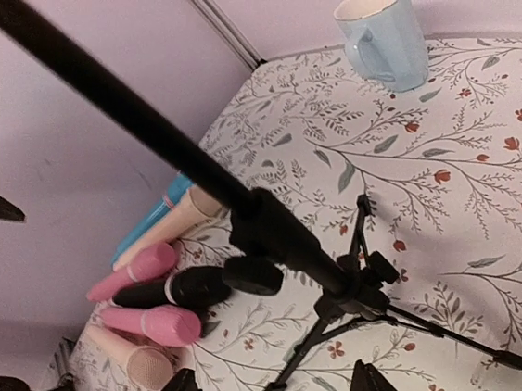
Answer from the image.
1. If one person said the glossy pale-blue mug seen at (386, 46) is left of the cream microphone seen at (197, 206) and another said the cream microphone is left of the glossy pale-blue mug, which claim would be wrong, the second claim or the first claim?
the first claim
2. If we keep only the pixel columns to the left of the glossy pale-blue mug's center, is the cream microphone's center kept?
yes
